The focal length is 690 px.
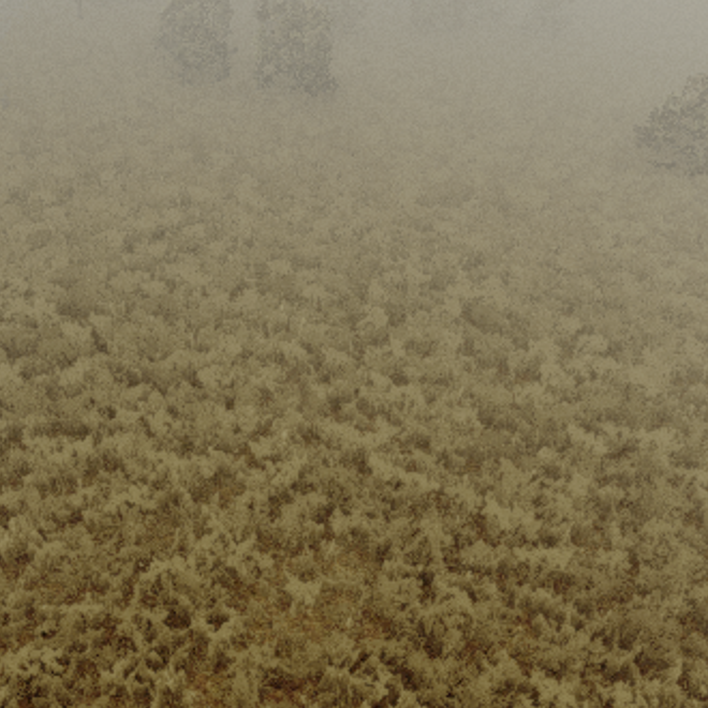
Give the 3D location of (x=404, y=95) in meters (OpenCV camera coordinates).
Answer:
(1.58, -9.28, 26.87)

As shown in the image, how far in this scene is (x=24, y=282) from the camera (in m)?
12.3

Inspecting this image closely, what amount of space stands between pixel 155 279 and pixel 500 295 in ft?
22.0

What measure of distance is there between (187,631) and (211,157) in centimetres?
1610

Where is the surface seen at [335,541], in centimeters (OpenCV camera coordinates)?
(-25, 236, 845)

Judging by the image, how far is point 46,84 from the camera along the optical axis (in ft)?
80.9

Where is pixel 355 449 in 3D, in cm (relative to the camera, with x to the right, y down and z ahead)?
(-3, 139, 982)

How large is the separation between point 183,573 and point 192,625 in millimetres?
554

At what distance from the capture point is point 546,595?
8030 mm

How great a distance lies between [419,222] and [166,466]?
10.0 m

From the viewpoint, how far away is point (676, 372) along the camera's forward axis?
1292cm

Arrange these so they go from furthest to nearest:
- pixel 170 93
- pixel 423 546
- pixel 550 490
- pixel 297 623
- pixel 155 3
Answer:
pixel 155 3 → pixel 170 93 → pixel 550 490 → pixel 423 546 → pixel 297 623

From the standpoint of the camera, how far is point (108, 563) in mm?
7749

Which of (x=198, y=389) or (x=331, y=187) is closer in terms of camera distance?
(x=198, y=389)

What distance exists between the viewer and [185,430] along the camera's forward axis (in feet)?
31.2

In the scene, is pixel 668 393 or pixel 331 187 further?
pixel 331 187

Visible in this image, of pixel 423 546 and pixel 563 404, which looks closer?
pixel 423 546

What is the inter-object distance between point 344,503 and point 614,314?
7.58 metres

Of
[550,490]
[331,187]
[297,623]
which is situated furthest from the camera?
[331,187]

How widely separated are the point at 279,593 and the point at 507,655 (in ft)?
8.28
